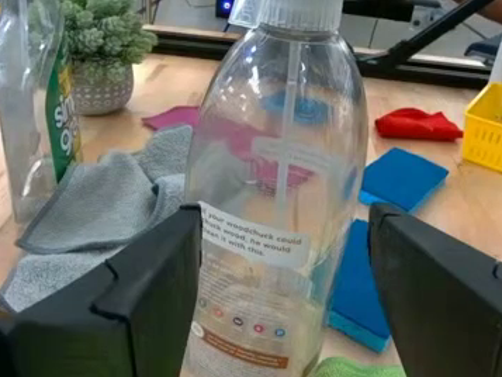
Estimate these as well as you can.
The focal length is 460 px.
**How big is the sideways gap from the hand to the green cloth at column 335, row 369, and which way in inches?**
right: 1.5 inches

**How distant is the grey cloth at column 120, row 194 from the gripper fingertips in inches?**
10.8 inches

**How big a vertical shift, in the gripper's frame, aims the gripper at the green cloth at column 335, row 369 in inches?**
down: 6.0 inches

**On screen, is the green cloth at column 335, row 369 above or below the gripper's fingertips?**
below

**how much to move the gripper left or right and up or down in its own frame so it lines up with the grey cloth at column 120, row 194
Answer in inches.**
left: 4.4 inches, then down: 4.2 inches

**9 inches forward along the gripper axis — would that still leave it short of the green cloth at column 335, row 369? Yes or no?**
no

